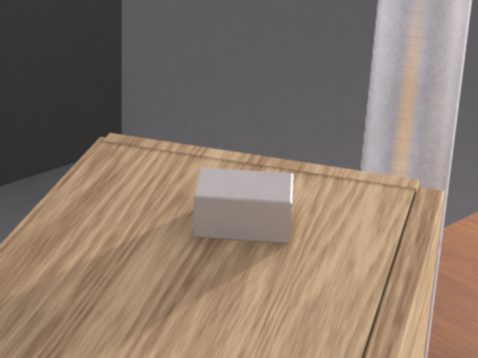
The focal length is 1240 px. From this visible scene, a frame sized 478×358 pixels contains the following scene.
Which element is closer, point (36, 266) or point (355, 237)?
point (36, 266)

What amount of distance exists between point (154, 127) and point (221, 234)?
3690mm

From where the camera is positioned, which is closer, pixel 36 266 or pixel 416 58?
pixel 36 266

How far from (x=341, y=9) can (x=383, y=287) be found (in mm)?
5065

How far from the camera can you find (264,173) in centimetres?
59.9

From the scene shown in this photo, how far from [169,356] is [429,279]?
186mm

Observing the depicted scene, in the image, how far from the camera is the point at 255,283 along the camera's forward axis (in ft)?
1.800

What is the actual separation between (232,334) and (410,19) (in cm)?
46.0

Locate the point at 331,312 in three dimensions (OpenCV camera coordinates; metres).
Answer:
(0.040, 0.057, 0.530)

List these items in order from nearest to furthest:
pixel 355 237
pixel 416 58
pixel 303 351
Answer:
pixel 303 351 → pixel 355 237 → pixel 416 58

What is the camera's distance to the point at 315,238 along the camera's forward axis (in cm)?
58.9

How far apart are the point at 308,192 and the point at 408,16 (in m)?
0.319

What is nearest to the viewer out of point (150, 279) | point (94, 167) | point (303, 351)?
point (303, 351)

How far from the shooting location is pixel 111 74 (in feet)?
12.971

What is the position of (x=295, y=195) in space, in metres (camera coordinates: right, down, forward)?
(0.029, 0.008, 0.630)

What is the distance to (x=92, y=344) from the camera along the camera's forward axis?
1.639ft

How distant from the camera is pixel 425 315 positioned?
2.106 ft

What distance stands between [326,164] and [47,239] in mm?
3493

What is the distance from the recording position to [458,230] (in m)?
1.702

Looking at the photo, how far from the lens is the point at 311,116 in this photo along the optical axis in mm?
4405

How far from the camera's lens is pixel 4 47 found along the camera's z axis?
3.626 m

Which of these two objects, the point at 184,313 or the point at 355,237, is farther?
the point at 355,237

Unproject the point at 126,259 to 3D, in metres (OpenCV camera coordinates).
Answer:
(-0.051, 0.037, 0.563)
